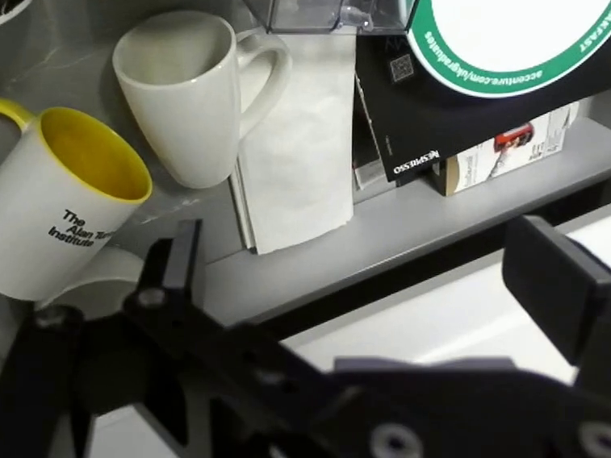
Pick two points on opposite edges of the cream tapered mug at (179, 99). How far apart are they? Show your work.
Physical span ≈ 8.7 cm
Endpoints: (150, 147), (228, 23)
Span in the image = sqrt((228 - 150)^2 + (147 - 23)^2) = 146 px
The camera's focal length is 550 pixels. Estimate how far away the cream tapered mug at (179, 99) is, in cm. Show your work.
Depth = focal length * physical span / span in the image = 550 * 8.7 / 146 = 32.8 cm
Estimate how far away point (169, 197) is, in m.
0.43
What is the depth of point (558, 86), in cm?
42.4
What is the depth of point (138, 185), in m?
0.36
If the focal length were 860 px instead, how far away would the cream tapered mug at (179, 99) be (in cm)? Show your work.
Depth = focal length * physical span / span in the image = 860 * 8.7 / 146 = 51.2 cm
